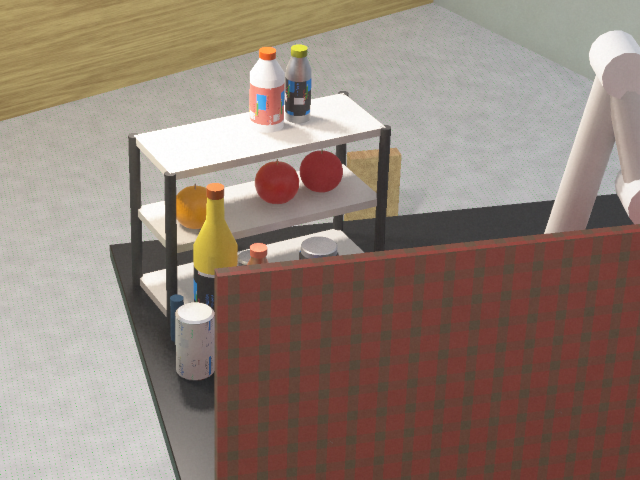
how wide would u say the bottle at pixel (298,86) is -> ~4 cm
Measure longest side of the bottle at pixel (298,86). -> ~14 cm
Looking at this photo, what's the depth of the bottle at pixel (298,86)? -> ~310 cm
